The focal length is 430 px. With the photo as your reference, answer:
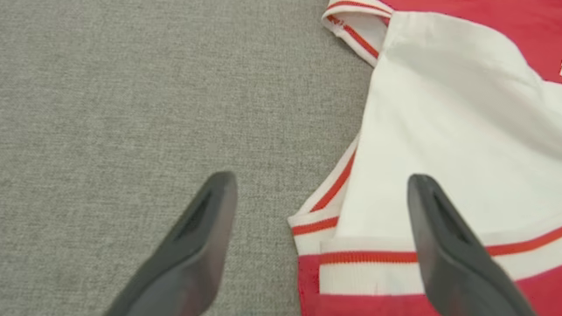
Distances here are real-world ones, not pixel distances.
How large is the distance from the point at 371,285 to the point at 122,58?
173 millimetres

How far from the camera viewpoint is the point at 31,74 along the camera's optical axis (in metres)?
0.22

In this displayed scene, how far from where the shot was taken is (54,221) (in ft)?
0.56

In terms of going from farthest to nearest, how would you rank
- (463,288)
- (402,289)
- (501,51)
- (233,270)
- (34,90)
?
(34,90), (501,51), (233,270), (402,289), (463,288)

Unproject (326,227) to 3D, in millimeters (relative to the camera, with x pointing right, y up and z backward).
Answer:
(17, -26, -159)

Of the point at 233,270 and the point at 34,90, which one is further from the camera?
the point at 34,90

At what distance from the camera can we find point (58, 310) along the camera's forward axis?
0.15 metres

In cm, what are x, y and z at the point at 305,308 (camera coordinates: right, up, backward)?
(0.8, -5.1, -14.3)

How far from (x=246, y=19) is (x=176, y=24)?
0.133 ft

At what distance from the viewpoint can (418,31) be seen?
0.19m

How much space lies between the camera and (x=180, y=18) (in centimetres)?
25.6

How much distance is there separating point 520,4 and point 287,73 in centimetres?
17.6

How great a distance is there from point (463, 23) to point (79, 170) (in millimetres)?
181

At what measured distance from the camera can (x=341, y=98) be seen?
0.712 feet

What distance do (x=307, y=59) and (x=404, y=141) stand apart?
3.38 inches

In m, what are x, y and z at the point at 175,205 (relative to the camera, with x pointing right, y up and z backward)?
(-0.043, -0.019, -0.175)

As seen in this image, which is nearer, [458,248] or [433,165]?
[458,248]

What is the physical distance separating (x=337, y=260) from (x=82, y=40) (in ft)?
0.62

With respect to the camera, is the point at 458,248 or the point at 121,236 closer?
the point at 458,248

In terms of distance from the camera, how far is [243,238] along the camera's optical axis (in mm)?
167

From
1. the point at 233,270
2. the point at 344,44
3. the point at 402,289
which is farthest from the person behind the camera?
the point at 344,44

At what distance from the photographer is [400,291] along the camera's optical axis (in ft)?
0.46

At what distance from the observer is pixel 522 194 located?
0.549 feet
